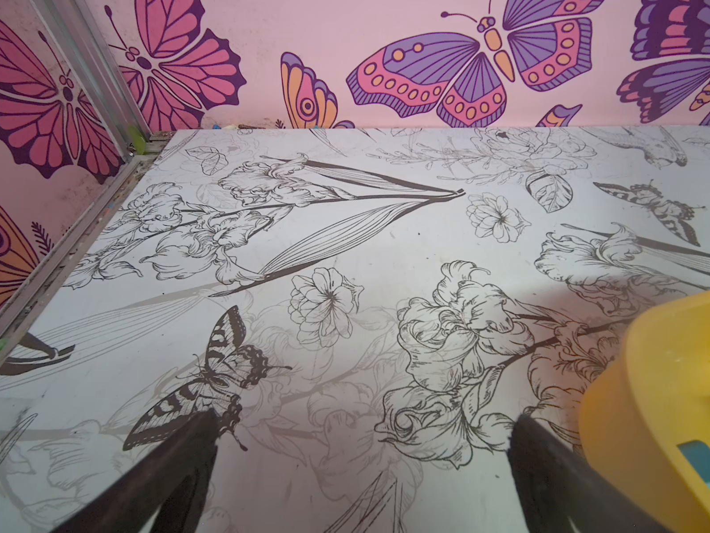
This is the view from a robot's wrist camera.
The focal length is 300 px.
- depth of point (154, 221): 29 centimetres
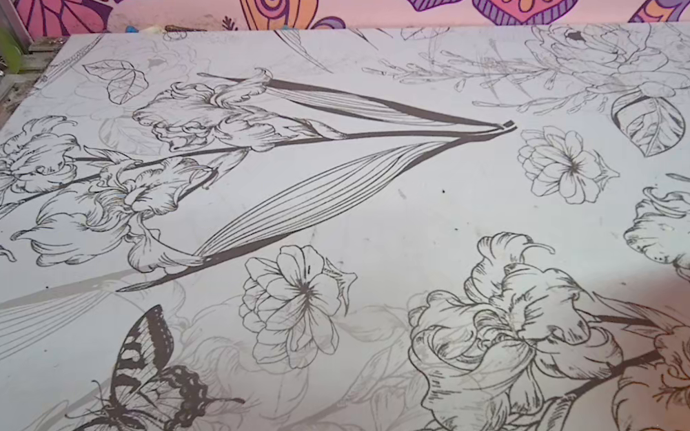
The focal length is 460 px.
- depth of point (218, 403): 19 centimetres
